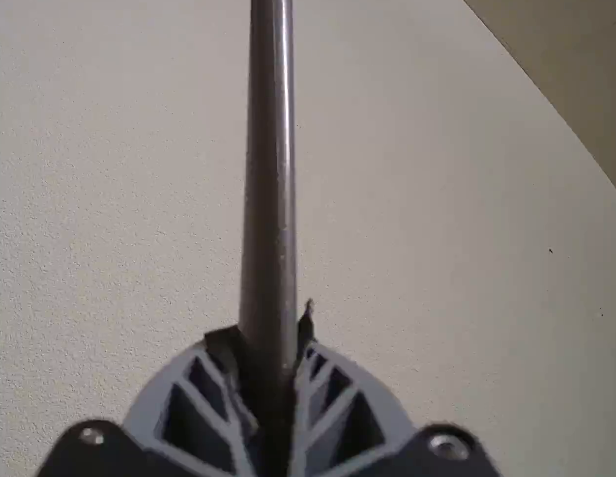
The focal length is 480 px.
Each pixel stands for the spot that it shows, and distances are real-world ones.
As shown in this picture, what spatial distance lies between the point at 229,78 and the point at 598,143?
1493mm

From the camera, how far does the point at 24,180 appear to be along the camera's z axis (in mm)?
551

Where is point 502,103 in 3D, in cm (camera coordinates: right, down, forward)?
(63.0, -43.1, 152.0)

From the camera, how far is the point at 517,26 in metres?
1.748

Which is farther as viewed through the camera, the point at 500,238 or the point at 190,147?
the point at 500,238

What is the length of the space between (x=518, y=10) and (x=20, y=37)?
172.7cm

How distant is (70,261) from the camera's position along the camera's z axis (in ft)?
1.773

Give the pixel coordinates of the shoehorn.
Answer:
[270, 74]

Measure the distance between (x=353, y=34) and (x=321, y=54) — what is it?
0.190 meters

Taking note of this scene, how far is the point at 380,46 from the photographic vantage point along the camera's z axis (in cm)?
123.9

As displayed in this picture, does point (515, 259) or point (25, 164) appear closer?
point (25, 164)

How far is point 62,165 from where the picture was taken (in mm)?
589

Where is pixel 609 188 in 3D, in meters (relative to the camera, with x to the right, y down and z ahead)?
(1.107, -0.176, 1.715)

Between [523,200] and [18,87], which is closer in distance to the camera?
[18,87]

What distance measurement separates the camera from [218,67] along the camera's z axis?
2.789 ft

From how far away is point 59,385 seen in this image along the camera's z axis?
47.4cm

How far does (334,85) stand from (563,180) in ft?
2.897

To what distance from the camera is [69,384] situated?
48.0 cm
